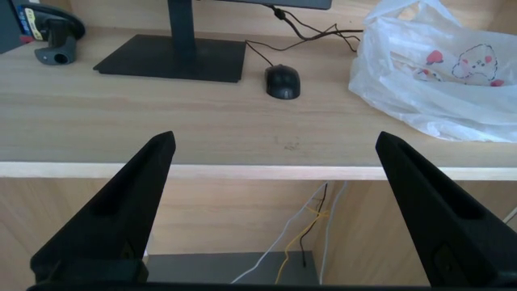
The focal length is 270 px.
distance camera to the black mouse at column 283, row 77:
0.39 meters.
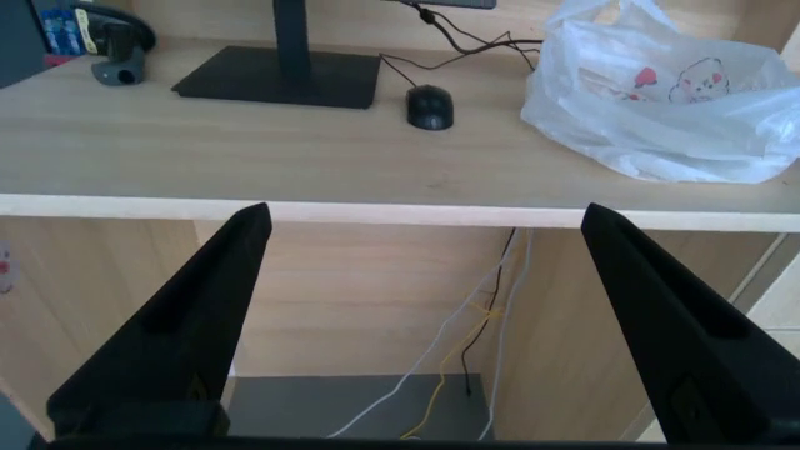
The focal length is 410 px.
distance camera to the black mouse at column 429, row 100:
0.44 meters.
